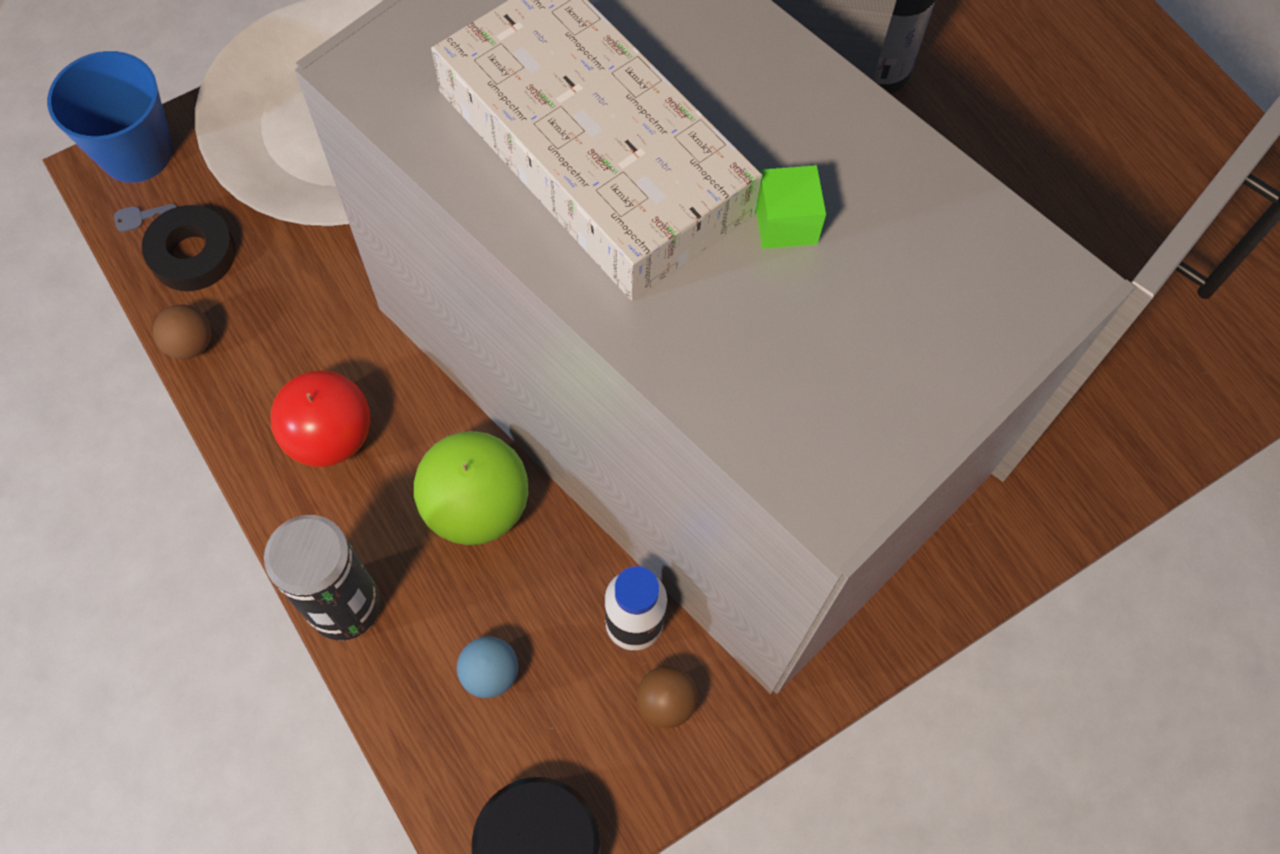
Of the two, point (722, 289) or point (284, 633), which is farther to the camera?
point (284, 633)

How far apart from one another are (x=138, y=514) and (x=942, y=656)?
1222 mm

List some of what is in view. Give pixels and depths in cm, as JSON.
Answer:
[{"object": "cup", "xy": [111, 107], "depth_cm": 106.9}, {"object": "bottle", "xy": [635, 608], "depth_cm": 84.6}]

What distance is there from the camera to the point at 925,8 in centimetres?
102.8

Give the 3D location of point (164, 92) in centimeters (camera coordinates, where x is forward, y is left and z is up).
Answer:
(201.8, 75.2, 52.9)

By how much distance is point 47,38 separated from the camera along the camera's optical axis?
6.741 ft

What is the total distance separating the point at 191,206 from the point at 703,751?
0.597 m

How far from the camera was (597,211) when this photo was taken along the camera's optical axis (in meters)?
0.674

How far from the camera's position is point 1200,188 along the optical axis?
1091 mm

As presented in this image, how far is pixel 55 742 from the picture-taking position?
1.628 meters

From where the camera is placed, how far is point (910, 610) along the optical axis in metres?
0.943

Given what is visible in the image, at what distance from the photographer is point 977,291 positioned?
2.317ft

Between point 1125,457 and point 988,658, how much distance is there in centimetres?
76.0

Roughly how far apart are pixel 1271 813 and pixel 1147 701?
197mm

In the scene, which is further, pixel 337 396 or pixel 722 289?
pixel 337 396

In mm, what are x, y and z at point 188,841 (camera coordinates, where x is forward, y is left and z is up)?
(1584, 560, -515)

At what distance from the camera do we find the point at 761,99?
753 millimetres

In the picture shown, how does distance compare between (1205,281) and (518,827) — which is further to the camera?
(1205,281)
